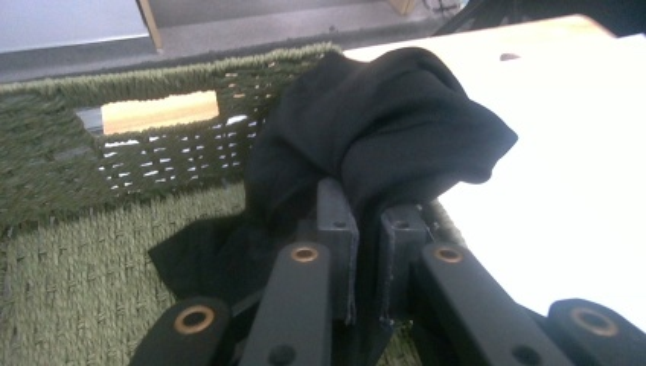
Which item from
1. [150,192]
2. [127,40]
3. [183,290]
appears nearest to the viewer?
[183,290]

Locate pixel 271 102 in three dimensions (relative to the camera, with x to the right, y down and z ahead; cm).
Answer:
(-3.8, -5.9, 24.3)

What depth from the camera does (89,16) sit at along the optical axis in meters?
1.094

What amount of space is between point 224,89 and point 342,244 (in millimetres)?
170

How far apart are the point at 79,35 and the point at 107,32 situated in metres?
0.085

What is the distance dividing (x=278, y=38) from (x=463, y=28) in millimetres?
845

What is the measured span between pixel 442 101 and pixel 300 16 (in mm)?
1647

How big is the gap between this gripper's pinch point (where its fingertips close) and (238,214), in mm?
173

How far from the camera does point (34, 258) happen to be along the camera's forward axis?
0.231m

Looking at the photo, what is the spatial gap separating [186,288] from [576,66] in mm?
575

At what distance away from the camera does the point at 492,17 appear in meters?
1.423

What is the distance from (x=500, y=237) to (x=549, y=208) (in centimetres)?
7.2

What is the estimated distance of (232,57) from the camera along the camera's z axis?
133.0cm

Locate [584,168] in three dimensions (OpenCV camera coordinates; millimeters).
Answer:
(288, -16, 362)

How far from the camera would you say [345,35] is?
1.506m

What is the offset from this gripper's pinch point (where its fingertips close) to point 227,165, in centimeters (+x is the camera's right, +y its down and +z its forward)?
(-9.0, -2.2, 16.5)

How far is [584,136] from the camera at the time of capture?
1.285 feet

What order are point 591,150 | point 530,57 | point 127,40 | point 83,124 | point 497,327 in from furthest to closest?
point 127,40 > point 530,57 > point 591,150 > point 83,124 > point 497,327

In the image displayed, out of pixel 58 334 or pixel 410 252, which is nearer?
pixel 410 252

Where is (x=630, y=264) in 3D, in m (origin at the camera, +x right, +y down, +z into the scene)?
(0.281, 0.074, 0.301)

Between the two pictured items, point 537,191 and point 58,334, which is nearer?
point 58,334

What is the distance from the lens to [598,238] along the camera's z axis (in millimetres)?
312

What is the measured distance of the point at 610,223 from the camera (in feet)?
1.065

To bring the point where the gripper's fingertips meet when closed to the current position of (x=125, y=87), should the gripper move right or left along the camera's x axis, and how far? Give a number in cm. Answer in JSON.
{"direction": "left", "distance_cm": 12.2}

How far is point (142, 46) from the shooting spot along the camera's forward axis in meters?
1.246

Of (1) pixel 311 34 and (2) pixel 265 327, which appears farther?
(1) pixel 311 34

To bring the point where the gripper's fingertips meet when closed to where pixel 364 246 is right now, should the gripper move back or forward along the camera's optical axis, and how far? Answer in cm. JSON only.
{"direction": "back", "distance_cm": 2.4}
